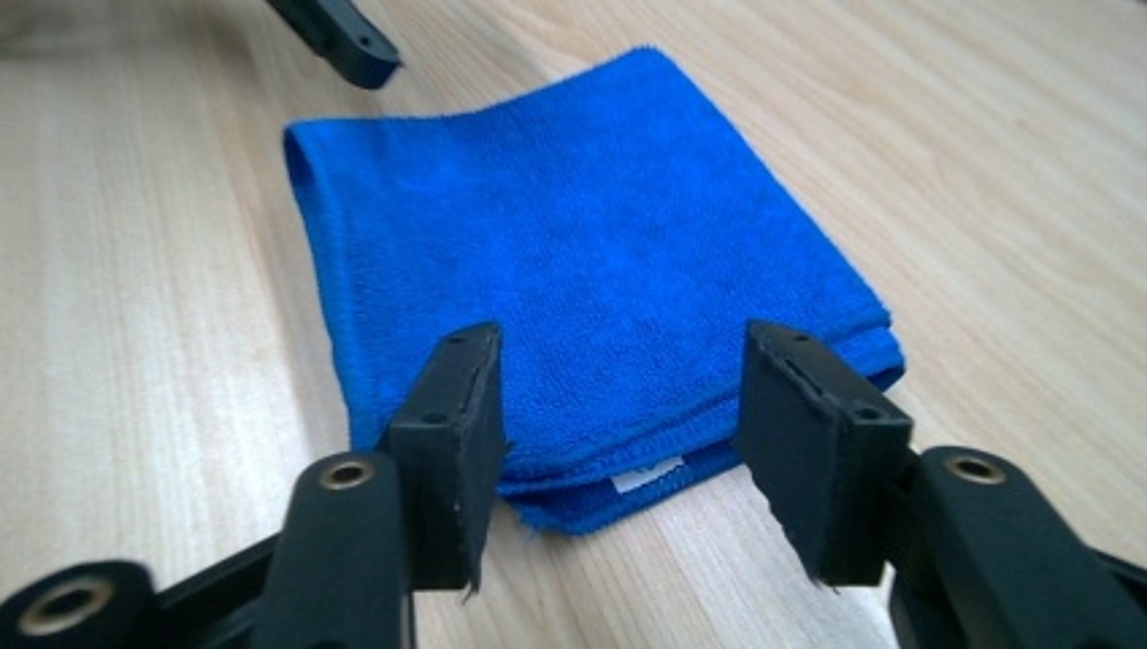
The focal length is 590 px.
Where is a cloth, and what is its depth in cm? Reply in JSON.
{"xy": [569, 244], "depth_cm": 20.1}
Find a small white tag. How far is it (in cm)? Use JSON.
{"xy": [645, 474], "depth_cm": 16.2}
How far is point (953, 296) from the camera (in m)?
0.213
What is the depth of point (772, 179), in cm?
21.6
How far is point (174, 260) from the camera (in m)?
0.197
